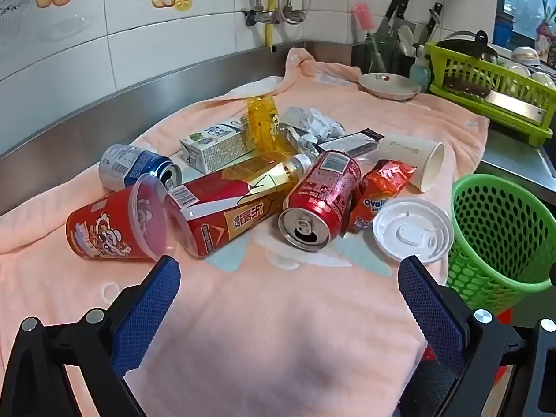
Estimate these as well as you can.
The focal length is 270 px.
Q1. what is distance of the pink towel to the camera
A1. 0.213m.

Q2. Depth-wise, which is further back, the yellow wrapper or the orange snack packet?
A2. The yellow wrapper.

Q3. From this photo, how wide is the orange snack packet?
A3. 0.032m.

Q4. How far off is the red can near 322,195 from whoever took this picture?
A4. 0.257m.

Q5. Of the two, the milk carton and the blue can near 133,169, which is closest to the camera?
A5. The blue can.

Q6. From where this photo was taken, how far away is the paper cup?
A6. 0.335m.

